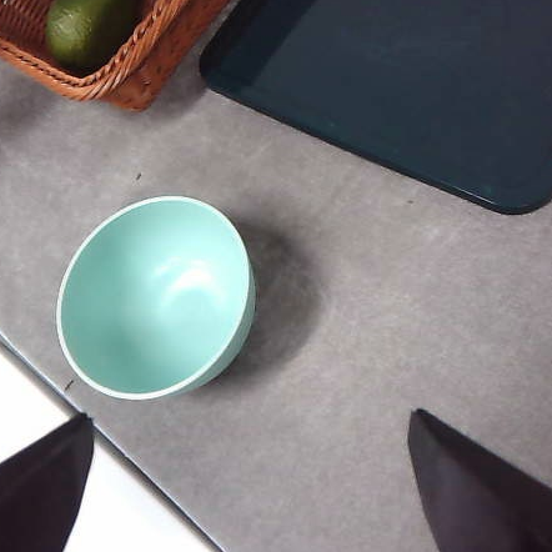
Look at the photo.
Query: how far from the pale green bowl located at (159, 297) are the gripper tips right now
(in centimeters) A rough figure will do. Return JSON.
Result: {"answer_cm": 26}
